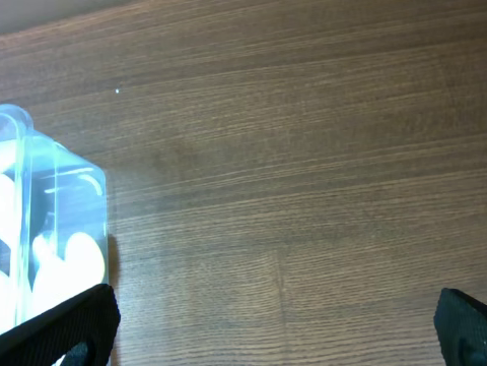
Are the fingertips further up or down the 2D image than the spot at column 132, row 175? Down.
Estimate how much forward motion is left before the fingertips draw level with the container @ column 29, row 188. 174 mm.
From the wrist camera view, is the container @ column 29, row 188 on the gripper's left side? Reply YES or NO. YES.
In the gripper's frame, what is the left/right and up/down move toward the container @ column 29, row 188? 209 mm left, then 48 mm down.
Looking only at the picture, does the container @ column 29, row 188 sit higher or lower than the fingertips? Higher.
